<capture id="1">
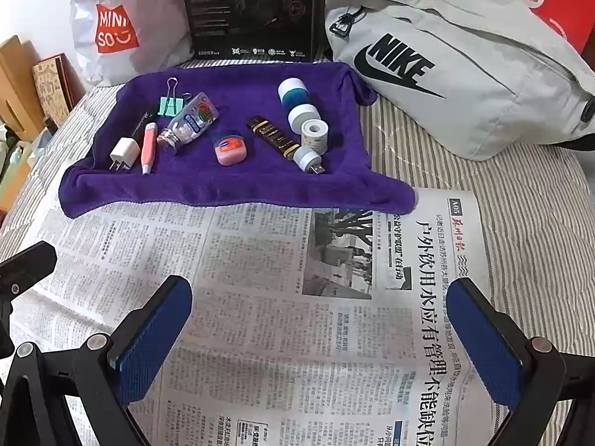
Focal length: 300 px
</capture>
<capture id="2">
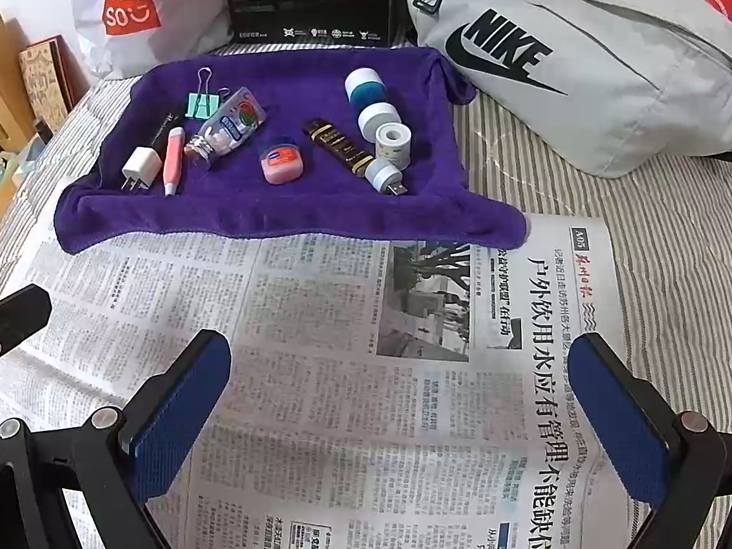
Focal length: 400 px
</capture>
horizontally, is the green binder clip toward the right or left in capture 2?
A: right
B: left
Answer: B: left
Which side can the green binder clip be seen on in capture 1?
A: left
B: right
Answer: A: left
